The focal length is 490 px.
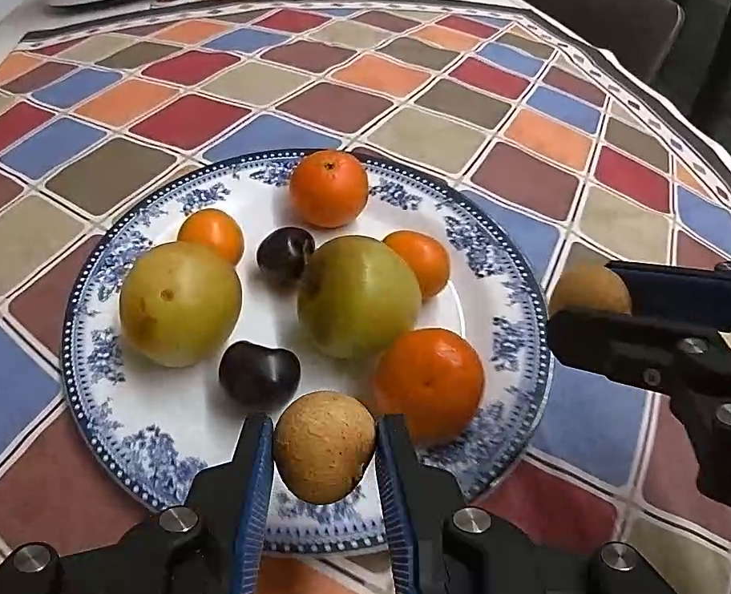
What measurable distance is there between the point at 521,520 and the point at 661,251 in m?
0.22

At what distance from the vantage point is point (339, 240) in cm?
18.8

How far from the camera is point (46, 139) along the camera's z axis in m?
0.30

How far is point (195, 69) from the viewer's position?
38.3cm

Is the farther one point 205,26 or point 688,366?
point 205,26

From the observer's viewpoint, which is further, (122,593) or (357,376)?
(357,376)

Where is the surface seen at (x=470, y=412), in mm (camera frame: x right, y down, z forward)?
(38, 41, 170)

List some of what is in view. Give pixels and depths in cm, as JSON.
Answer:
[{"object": "plate", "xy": [522, 320], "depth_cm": 21.7}]

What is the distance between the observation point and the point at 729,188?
37.4cm

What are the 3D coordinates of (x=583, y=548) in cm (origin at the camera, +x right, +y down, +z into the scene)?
(8.7, 9.7, 16.2)

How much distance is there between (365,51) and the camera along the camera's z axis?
431 millimetres

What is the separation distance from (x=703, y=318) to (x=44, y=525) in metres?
0.24

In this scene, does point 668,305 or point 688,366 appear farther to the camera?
point 668,305

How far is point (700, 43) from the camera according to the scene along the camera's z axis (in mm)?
1135

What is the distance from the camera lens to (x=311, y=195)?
238 millimetres

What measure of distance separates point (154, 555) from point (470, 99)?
40.2 cm

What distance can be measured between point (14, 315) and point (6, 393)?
46 millimetres

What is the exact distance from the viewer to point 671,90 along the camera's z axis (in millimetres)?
1324
